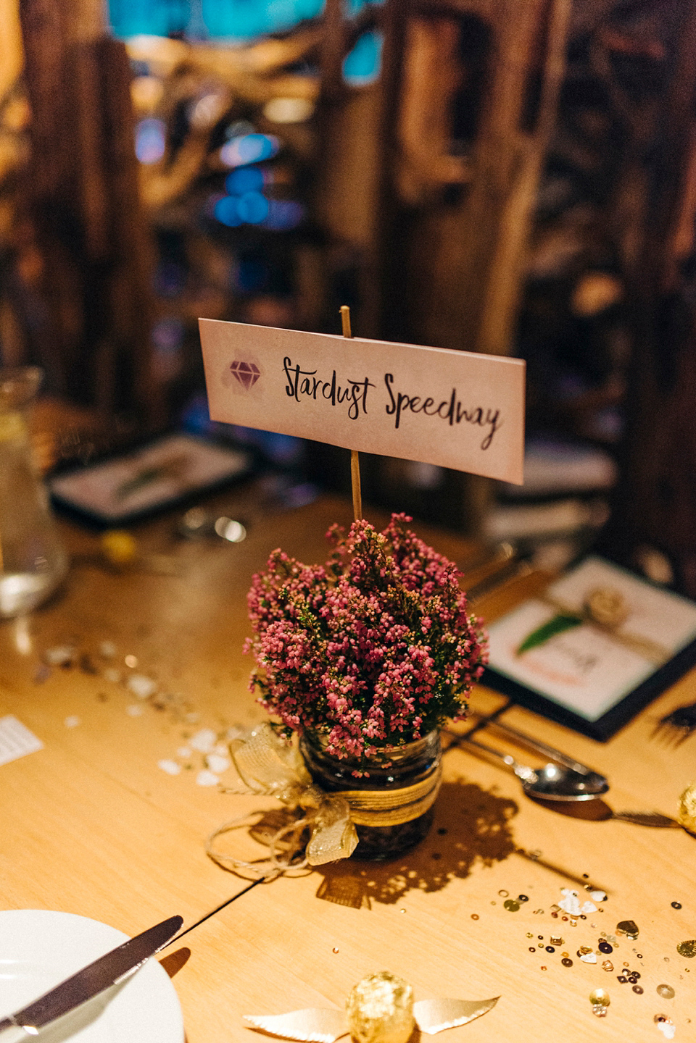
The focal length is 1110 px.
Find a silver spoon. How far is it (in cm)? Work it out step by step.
Pixel: (547, 777)
Opposite edges: (453, 744), (601, 794)
Apparent size = sqrt((601 - 453)^2 + (794 - 744)^2) = 156 px
Physical size: about 9.8 cm
Depth = focal length * physical size / apparent size = 1110 * 9.8 / 156 = 69.7 cm
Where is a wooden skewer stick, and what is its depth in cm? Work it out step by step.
Pixel: (353, 453)
Opposite edges: (344, 305), (357, 519)
Apparent size = sqrt((357 - 344)^2 + (519 - 305)^2) = 214 px
Physical size: about 12.0 cm
Depth = focal length * physical size / apparent size = 1110 * 12.0 / 214 = 62.2 cm
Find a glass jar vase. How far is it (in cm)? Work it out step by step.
Pixel: (382, 791)
Opposite edges: (299, 747), (432, 819)
Apparent size = sqrt((432 - 299)^2 + (819 - 747)^2) = 151 px
Physical size: about 8.4 cm
Depth = focal length * physical size / apparent size = 1110 * 8.4 / 151 = 61.7 cm
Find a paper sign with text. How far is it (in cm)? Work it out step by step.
Pixel: (368, 395)
Opposite edges: (206, 363), (522, 426)
Apparent size = sqrt((522 - 206)^2 + (426 - 363)^2) = 322 px
Physical size: about 17.2 cm
Depth = focal length * physical size / apparent size = 1110 * 17.2 / 322 = 59.3 cm
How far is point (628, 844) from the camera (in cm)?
65.8
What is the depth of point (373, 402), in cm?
59.5
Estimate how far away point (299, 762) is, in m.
0.643
